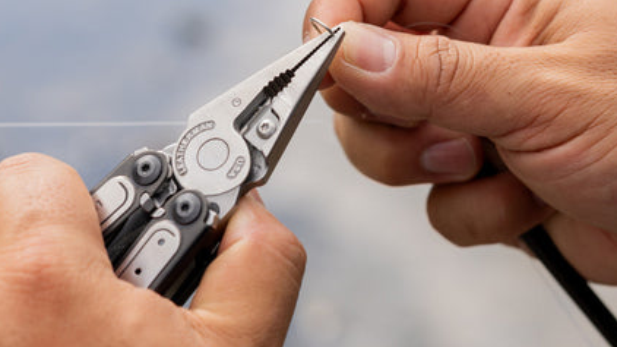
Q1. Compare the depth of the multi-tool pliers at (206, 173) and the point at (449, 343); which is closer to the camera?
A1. the multi-tool pliers at (206, 173)

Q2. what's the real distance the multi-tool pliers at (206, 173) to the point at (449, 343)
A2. approximately 183 millimetres

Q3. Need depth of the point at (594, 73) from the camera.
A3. approximately 333 millimetres

